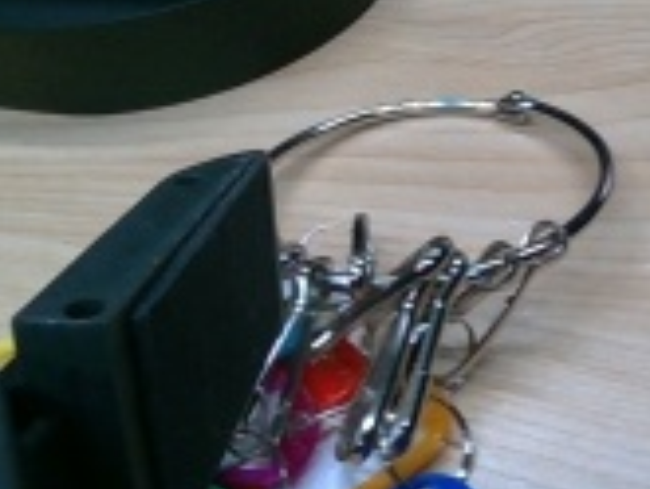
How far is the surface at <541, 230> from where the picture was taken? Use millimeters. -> 161
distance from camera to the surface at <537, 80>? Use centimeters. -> 23.1
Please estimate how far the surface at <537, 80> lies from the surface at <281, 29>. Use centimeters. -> 7.8
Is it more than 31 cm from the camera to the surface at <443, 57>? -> No
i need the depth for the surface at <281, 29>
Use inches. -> 10.2
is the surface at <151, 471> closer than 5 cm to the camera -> No
